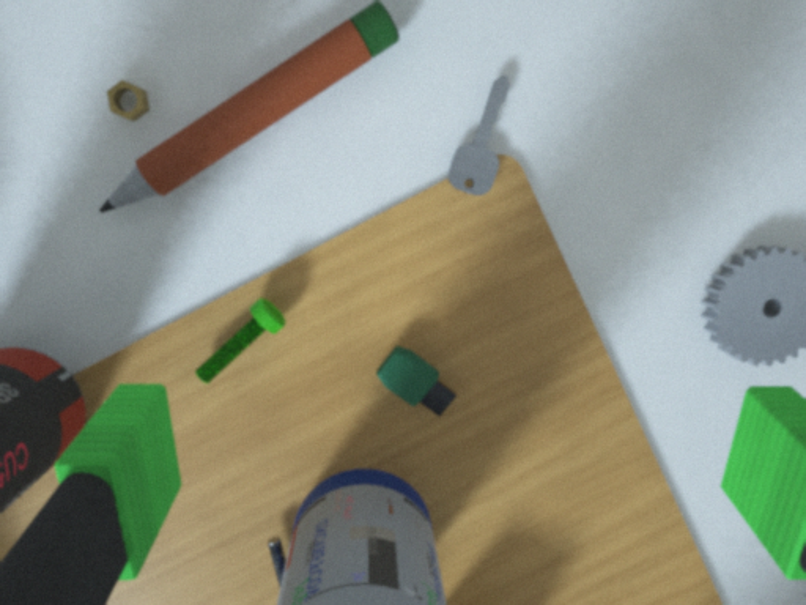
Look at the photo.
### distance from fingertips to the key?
About 17.0 centimeters

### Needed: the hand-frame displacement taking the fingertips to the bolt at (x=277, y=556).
Left: 6.2 centimeters, down: 14.9 centimeters, forward: 12.2 centimeters

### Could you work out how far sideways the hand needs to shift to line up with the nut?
Left: 11.7 centimeters

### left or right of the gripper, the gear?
Right

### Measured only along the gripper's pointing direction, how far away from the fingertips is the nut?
About 16.7 centimeters

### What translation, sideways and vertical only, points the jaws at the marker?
Left: 6.0 centimeters, up: 3.7 centimeters

